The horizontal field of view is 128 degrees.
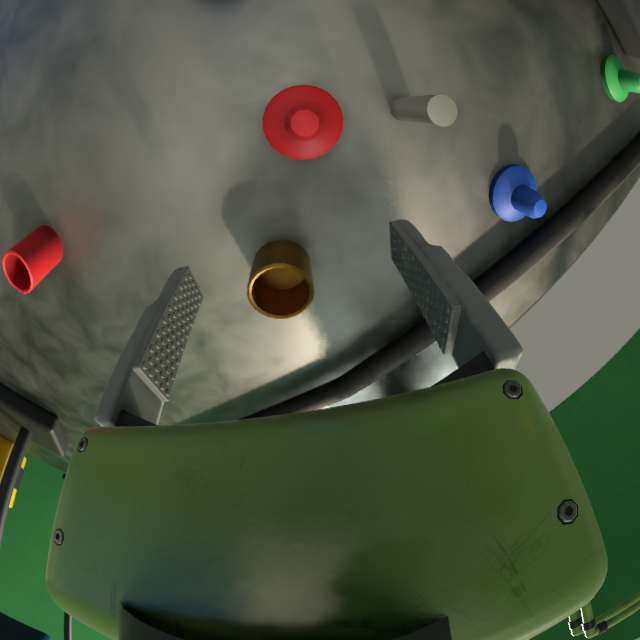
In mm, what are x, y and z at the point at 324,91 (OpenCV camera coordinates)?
(3, -130, 127)

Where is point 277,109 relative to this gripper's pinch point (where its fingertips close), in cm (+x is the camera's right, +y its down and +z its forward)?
(-0.8, -8.8, -1.3)

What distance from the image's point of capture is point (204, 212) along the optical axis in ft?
0.58

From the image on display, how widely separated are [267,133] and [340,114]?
44 mm

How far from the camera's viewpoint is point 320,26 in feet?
0.34

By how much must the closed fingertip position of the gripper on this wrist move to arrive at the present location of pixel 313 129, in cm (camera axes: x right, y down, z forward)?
(1.3, -6.3, -2.3)

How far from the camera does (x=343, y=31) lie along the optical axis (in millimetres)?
105

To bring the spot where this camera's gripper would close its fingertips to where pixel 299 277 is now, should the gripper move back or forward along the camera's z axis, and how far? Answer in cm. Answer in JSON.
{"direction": "forward", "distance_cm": 7.2}

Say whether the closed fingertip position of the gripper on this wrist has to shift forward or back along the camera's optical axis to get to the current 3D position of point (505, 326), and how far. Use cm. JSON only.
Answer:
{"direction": "back", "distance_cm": 7.3}

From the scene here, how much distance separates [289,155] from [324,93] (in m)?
0.04

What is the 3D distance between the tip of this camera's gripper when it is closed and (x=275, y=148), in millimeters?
73

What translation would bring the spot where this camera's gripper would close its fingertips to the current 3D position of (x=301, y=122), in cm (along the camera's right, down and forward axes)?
(0.7, -6.5, -2.7)

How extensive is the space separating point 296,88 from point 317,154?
43 mm

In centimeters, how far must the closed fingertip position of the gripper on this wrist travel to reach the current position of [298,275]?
7.1

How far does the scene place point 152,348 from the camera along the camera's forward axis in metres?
0.10

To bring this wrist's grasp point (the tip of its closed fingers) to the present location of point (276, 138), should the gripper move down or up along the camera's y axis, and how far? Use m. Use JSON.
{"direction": "up", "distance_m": 0.074}

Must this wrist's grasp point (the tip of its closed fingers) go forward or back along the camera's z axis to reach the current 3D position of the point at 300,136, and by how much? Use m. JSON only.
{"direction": "back", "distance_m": 0.020}

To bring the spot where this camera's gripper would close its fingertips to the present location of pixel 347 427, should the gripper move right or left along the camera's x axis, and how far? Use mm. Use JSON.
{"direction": "right", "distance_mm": 20}

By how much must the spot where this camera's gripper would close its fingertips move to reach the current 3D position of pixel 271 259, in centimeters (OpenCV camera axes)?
(-1.4, -0.7, 3.2)

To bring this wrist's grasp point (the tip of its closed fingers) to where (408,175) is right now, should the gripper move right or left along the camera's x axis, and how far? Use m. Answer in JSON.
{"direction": "right", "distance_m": 0.076}
